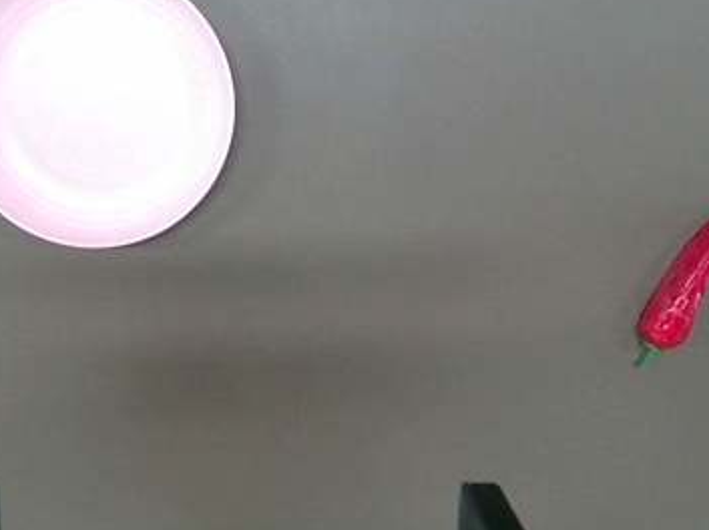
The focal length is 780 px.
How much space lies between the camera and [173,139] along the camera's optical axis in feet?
1.77

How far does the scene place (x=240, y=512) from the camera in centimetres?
61.9

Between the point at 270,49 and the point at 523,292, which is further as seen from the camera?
the point at 523,292

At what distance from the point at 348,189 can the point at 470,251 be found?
10.3cm

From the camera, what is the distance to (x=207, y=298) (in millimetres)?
577

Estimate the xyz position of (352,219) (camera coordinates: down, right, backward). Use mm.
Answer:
(-34, -2, -575)

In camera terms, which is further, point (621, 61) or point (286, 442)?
point (286, 442)

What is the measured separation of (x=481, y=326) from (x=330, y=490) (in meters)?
0.17

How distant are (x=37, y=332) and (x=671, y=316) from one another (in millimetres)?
467

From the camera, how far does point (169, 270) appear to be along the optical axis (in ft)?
1.87

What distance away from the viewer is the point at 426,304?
0.60m

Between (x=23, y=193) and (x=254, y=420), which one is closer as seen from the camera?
(x=23, y=193)

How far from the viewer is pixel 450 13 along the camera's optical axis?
54.9 cm

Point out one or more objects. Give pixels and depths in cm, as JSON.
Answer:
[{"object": "pink plate", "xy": [91, 103], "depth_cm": 52.7}, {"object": "chili", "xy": [707, 268], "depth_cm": 58.6}]

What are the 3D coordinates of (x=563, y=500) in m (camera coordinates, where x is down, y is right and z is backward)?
(0.185, 0.163, -0.644)

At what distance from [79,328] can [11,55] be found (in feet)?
0.67

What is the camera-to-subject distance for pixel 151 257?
565 millimetres

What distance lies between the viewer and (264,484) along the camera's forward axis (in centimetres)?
61.5
